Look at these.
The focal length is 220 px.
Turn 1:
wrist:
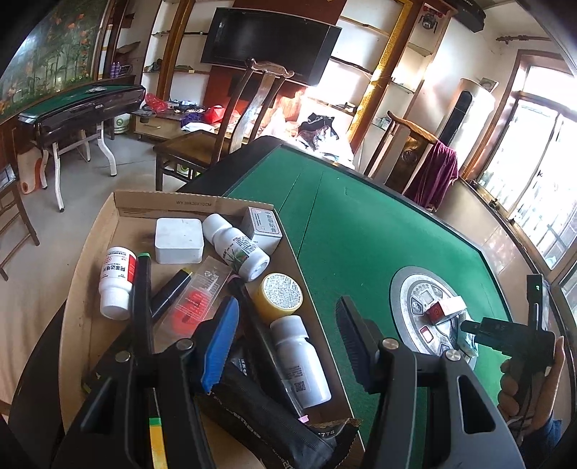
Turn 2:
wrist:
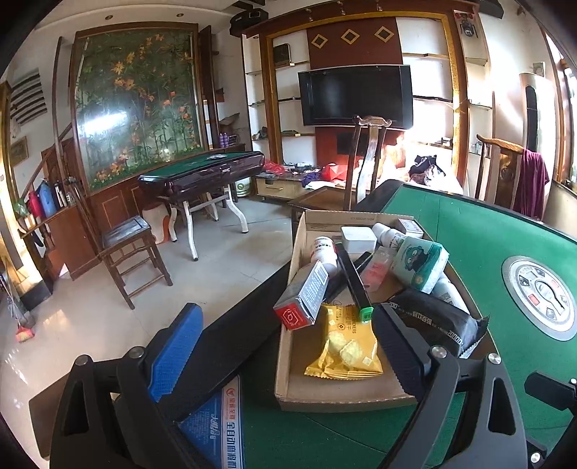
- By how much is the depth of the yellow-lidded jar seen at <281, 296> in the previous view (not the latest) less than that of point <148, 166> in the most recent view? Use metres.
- 2.075 metres
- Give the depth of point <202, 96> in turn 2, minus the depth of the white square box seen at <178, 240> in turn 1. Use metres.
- 2.338 metres
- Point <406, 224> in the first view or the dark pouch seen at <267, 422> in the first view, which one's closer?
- The dark pouch seen at <267, 422> in the first view
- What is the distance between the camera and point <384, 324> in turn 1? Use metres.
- 0.251 metres
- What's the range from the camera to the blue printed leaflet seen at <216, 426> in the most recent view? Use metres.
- 0.135 metres
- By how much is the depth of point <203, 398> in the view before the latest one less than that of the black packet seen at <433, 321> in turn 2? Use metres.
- 0.041 metres
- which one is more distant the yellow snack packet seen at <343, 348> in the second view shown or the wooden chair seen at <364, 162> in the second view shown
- The wooden chair
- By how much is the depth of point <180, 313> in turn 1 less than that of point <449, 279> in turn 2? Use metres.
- 0.065 metres
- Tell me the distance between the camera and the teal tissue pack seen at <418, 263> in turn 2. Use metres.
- 0.219 metres
